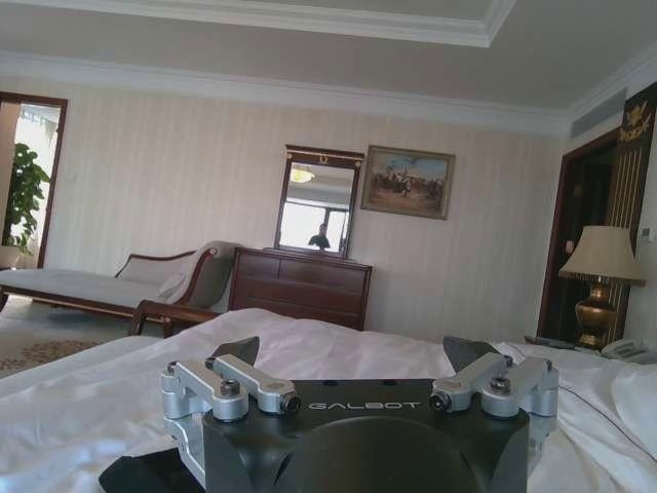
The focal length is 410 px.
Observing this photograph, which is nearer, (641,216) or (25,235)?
(641,216)

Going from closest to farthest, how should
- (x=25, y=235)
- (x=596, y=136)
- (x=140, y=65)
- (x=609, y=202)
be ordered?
(x=609, y=202) < (x=596, y=136) < (x=140, y=65) < (x=25, y=235)

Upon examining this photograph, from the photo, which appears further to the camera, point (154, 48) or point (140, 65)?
point (140, 65)

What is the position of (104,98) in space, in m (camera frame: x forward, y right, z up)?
(3.939, -2.217, 1.511)

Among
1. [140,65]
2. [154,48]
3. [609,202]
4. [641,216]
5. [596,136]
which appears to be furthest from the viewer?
[140,65]

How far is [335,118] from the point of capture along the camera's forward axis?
3.767 meters

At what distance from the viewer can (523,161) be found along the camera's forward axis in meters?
3.621

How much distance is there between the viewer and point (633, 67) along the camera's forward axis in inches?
104.91

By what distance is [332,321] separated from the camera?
327.9 cm

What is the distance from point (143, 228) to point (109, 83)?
4.835 feet

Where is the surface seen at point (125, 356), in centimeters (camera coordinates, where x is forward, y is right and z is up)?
(95.2, -48.4, -24.8)

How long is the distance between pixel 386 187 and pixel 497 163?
1.016 metres

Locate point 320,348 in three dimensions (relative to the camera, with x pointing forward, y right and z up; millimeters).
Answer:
(1296, -30, -309)

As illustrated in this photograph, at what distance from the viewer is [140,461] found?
18.48 inches

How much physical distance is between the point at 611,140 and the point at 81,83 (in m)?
4.656

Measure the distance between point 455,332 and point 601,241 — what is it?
61.77 inches

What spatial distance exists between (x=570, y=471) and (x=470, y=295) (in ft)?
9.887

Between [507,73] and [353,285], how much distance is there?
2004 mm

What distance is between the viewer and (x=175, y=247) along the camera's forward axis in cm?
386.4

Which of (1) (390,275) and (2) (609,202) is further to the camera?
(1) (390,275)

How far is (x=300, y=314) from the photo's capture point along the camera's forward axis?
3301 millimetres

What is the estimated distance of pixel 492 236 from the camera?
3631 millimetres

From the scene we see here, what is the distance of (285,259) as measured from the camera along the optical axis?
3.335 metres
